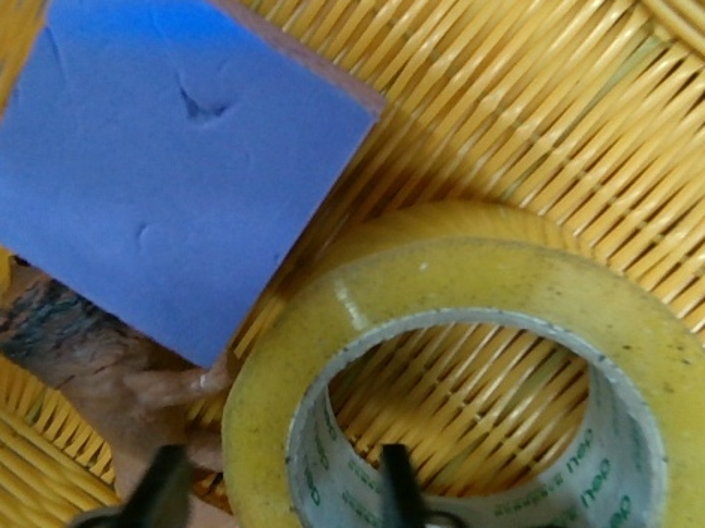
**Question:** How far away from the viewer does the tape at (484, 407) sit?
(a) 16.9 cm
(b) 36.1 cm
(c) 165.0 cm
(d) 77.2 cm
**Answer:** (a)

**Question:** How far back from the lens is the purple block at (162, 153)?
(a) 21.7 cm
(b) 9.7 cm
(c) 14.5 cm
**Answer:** (b)

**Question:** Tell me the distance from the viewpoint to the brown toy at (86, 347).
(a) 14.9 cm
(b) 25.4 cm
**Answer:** (a)

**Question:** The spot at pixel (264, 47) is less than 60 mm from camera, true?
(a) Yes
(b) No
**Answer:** (b)

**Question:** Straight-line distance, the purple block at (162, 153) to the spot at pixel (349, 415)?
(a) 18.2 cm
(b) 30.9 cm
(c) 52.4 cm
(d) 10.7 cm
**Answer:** (d)

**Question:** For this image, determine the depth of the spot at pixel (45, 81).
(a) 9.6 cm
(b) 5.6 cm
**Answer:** (a)

